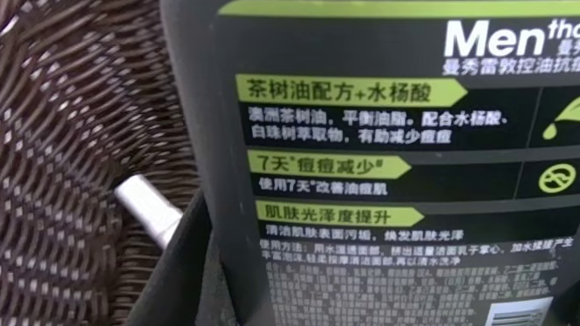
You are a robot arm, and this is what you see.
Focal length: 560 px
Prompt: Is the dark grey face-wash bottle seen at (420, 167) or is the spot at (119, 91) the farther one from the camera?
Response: the spot at (119, 91)

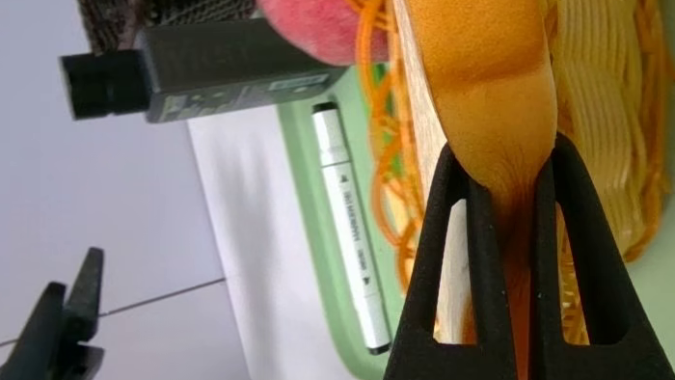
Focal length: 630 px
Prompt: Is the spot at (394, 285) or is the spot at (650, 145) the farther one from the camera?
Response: the spot at (394, 285)

